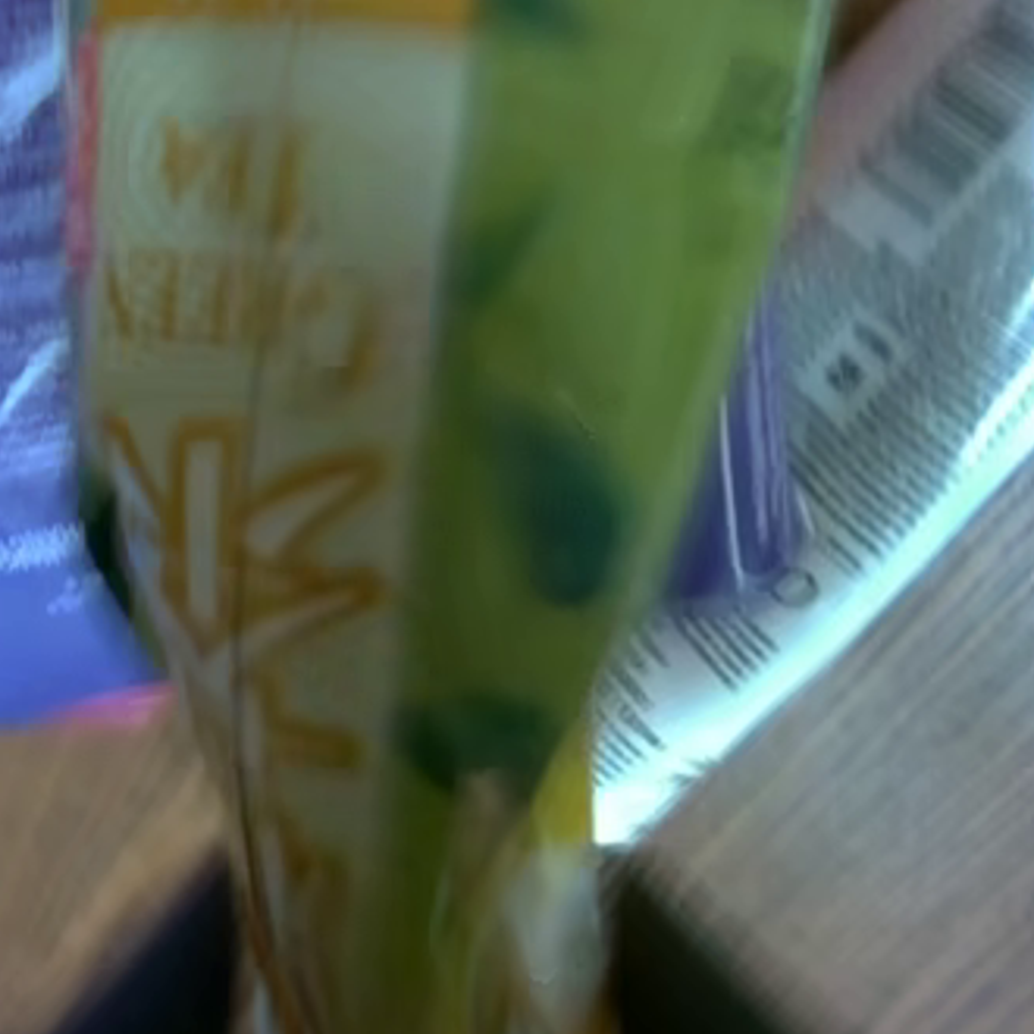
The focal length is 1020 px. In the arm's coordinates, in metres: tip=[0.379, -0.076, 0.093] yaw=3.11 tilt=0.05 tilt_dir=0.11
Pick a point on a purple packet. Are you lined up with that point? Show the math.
Purple packet: pixel (747, 527)
Spot straight below the gripper: (452, 491)
Gap right in the image: about 0.041 m
Gap up in the image: about 0.014 m, after correcting for the viewing angle (in raw pixels, the point is below the landing spot)
Image right, in the arm's axes = (cos(yaw), sin(yaw)) = (cos(3.11), sin(3.11)) = (-1.000, 0.032)
Image up, in the arm's axes = (-sin(yaw), cos(yaw)) = (-0.032, -1.000)
Move = gap right * image right + gap up * image up = 0.041 * (-1.000, 0.032) + 0.014 * (-0.032, -1.000) = (-0.041, -0.013) m
New position = tip + move = (0.379, -0.076) + (-0.041, -0.013) = (0.338, -0.089) m
Length of the move = sqrt((-0.041)^2 + (-0.013)^2) = 0.043 m
Lined up (within 0.02 m)? 0.043 >= 0.02, so no
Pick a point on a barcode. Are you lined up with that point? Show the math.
Barcode: pixel (1004, 70)
Spot straight below the gripper: (452, 491)
Gap right in the image: about 0.063 m
Gap up in the image: about 0.071 m
Image right, in the arm's axes = (cos(yaw), sin(yaw)) = (cos(3.11), sin(3.11)) = (-1.000, 0.032)
Image up, in the arm's axes = (-sin(yaw), cos(yaw)) = (-0.032, -1.000)
Move = gap right * image right + gap up * image up = 0.063 * (-1.000, 0.032) + 0.071 * (-0.032, -1.000) = (-0.065, -0.069) m
New position = tip + move = (0.379, -0.076) + (-0.065, -0.069) = (0.314, -0.145) m
Length of the move = sqrt((-0.065)^2 + (-0.069)^2) = 0.095 m
Lined up (within 0.02 m)? 0.095 >= 0.02, so no
